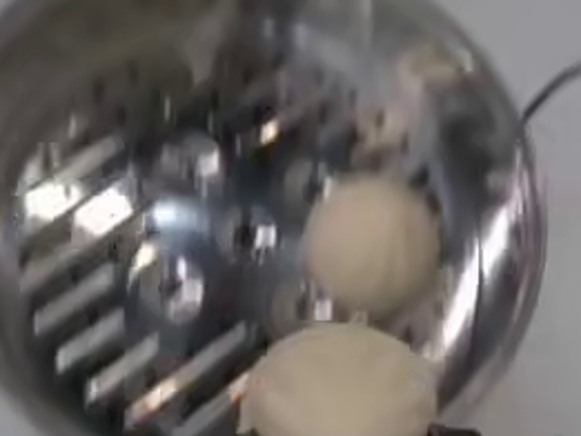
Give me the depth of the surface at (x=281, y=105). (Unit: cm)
That's 45.8 centimeters.
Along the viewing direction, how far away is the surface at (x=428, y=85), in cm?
42.8 centimeters from the camera.
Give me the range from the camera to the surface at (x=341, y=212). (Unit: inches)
I'd say 15.4 inches.
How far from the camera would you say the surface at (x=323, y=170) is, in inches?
The camera is 17.5 inches from the surface at (x=323, y=170).
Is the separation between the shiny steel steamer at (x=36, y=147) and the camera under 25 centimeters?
No
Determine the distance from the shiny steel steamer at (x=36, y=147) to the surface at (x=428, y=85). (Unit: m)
Roughly 0.225 meters.
